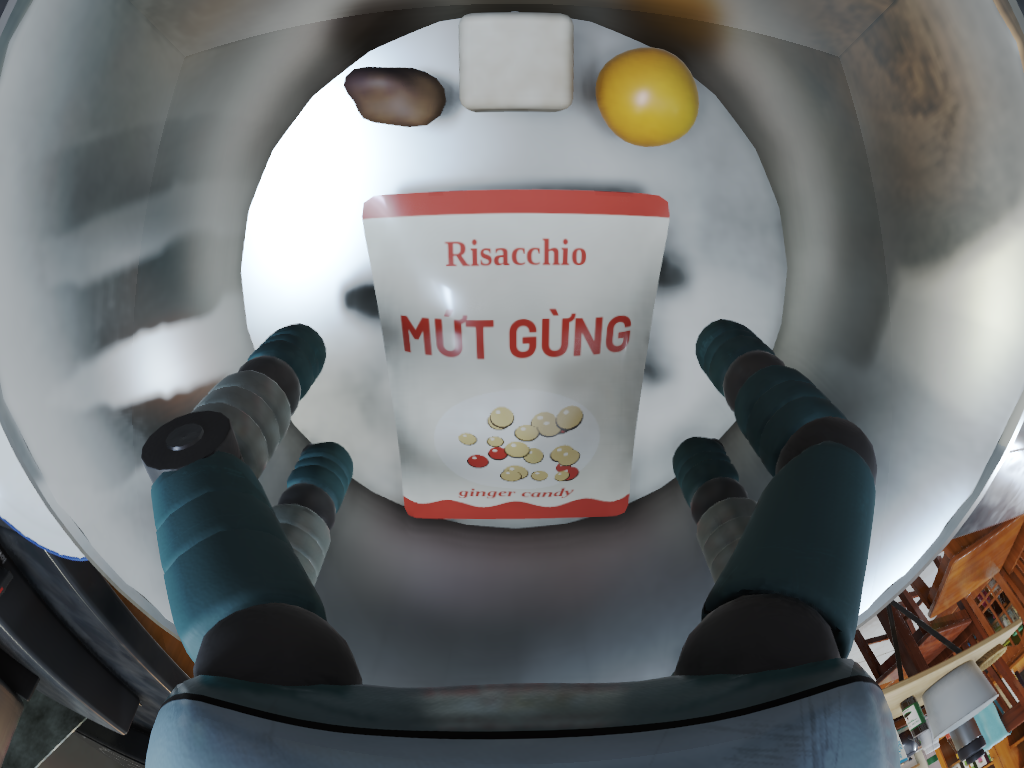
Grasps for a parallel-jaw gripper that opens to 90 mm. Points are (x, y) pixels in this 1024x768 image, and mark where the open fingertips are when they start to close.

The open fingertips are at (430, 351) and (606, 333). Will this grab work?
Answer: No

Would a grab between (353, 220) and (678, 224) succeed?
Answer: No

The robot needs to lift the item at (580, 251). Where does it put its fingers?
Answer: [[371, 373], [662, 372]]

